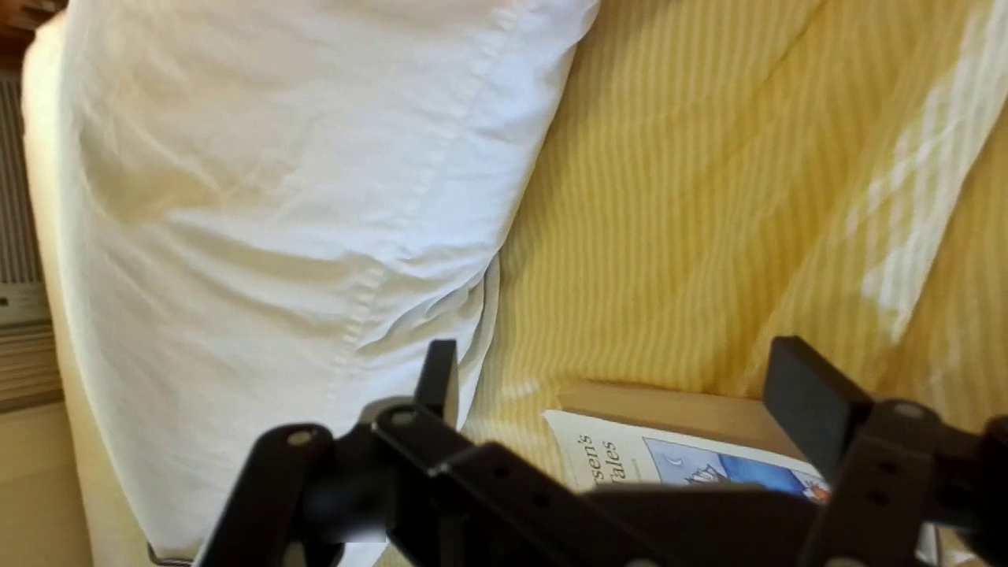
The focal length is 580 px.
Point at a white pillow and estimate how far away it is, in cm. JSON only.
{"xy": [299, 142], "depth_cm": 30.4}
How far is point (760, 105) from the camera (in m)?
0.30
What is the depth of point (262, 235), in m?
0.33
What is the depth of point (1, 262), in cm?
103.9
